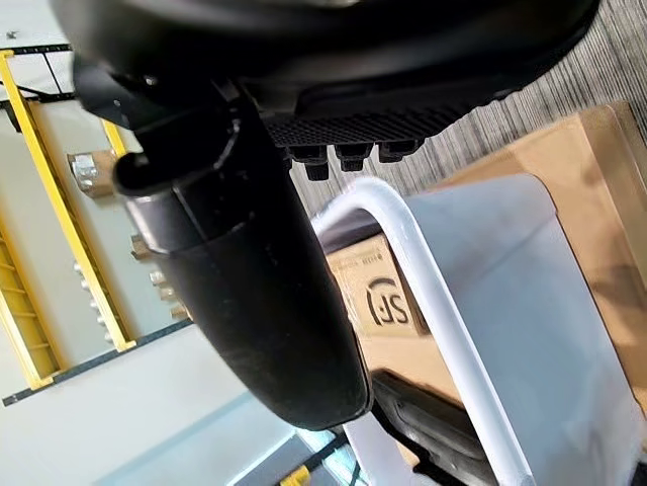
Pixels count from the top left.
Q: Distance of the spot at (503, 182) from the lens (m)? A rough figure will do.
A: Estimated at 0.43 m.
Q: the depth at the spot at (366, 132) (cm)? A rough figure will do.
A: Looks like 8 cm.
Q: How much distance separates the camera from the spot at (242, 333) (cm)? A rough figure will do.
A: About 6 cm from the camera.
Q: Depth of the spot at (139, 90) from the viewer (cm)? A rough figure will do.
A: 5 cm, roughly.
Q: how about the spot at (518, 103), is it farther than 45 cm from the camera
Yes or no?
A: yes
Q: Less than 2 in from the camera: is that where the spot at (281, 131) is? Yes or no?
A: no
